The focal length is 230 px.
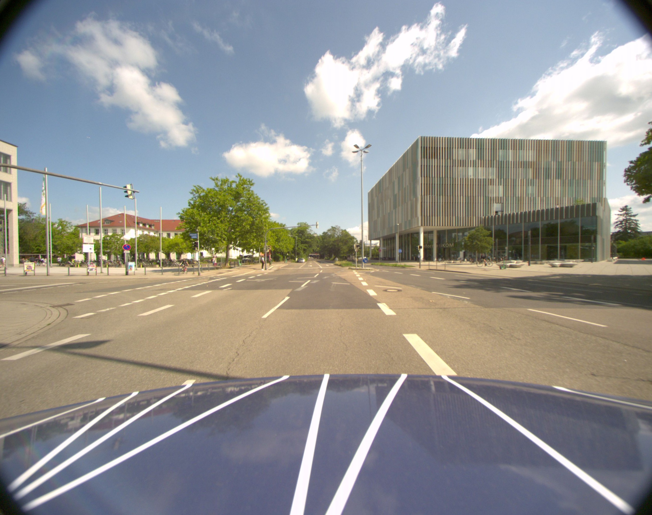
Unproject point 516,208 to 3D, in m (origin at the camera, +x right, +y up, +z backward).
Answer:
(43.20, 11.80, -52.30)

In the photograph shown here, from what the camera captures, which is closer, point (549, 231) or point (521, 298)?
point (521, 298)

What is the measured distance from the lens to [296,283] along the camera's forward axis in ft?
46.3

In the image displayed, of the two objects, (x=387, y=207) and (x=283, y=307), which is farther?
(x=387, y=207)

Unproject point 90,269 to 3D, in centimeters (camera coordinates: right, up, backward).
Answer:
(-3417, -135, -3299)

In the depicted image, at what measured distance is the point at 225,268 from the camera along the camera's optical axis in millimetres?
30162

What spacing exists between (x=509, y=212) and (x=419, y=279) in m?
47.0

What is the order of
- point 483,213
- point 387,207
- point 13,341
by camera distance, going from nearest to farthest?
point 13,341, point 483,213, point 387,207

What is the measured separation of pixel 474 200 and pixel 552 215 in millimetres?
13511

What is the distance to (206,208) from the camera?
2745 cm

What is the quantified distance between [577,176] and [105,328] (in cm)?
8224

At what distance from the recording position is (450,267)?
28468 mm

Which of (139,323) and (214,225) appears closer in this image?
(139,323)

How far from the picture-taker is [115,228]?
236 ft

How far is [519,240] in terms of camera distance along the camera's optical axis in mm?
46805

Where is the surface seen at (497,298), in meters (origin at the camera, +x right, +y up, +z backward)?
(6.32, -1.43, -8.51)

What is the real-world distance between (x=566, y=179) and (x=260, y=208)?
68.9 metres

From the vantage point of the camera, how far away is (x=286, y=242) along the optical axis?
189 feet

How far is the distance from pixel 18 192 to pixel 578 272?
7205 centimetres

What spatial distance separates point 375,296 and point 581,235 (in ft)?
173

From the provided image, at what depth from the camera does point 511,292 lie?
32.5ft

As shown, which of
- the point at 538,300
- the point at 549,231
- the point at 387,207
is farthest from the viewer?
the point at 387,207

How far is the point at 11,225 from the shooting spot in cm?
3545
